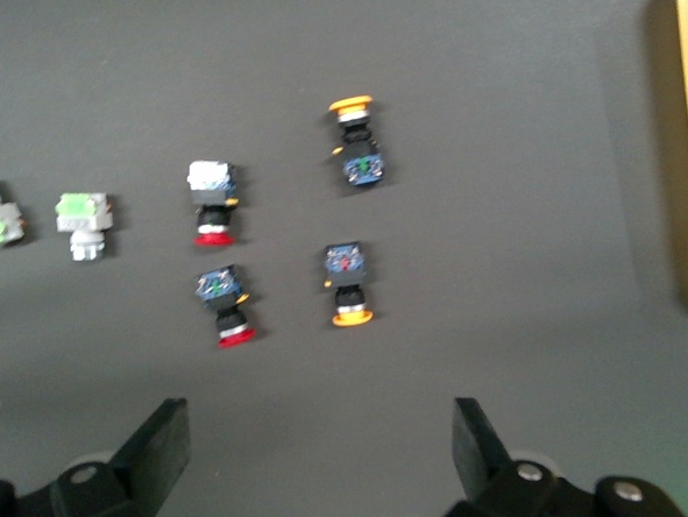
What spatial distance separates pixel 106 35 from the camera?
0.419m

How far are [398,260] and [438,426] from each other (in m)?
0.187

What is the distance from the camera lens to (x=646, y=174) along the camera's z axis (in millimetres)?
434

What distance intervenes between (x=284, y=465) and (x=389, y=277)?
238mm

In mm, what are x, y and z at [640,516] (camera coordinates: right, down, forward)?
(59, 51, 89)

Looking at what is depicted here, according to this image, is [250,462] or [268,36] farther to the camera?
[250,462]

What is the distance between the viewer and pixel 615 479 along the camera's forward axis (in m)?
0.100

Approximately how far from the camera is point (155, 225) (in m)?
0.450

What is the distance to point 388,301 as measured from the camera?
18.14 inches

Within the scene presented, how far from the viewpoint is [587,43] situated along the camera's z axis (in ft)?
1.359

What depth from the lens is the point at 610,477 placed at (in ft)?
0.331

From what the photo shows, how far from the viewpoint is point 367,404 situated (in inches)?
18.90

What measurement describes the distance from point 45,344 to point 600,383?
588mm

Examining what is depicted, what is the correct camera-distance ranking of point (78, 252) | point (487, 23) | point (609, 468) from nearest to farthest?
point (487, 23) < point (78, 252) < point (609, 468)

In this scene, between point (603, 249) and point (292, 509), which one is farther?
point (292, 509)

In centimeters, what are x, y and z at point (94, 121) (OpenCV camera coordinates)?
(-24.2, -13.3, 43.3)

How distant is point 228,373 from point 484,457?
0.401m

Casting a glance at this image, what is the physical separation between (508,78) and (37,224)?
485mm

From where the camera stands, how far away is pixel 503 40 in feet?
1.364

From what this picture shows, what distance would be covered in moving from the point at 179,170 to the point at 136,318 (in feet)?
0.528

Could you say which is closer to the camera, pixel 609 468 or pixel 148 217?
pixel 148 217

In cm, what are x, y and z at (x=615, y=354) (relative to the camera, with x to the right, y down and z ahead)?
(28.2, 10.0, 46.7)

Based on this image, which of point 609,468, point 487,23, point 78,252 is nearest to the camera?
point 487,23
